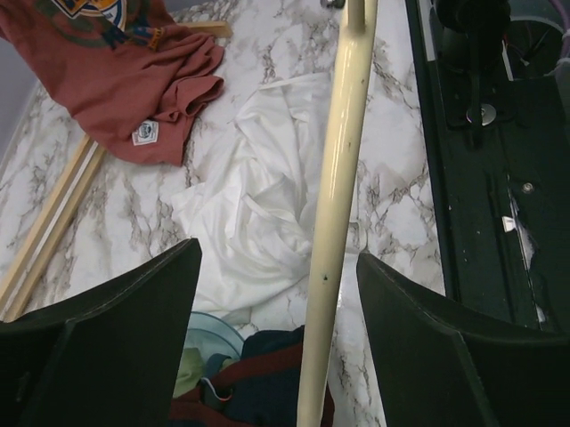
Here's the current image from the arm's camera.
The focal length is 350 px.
Q1. Is the spot at 268,28 less than 100cm away from where the picture was taken? (yes/no)
A1. yes

Q2. Which one is more distant from the lens: the spot at 457,105 or the spot at 545,386?
A2. My answer is the spot at 457,105.

Q3. How far away does the spot at 10,221 sit from the point where this was shot? Give it in cm.
A3. 56.6cm.

Q4. i need the depth for the spot at 500,100
Give it in cm.
A4. Depth: 38.8cm.

Q5. Q: distance between the spot at 83,269 and the spot at 268,28? Give it in cm.
A5. I get 46.1cm.

Q6. I want to know how far the spot at 433,60 is from the camera. Give it in cm.
A6. About 44.3cm.

Q7. How far from the camera would you say the spot at 83,269 is? Give it in cm.
A7. Maybe 47.8cm.

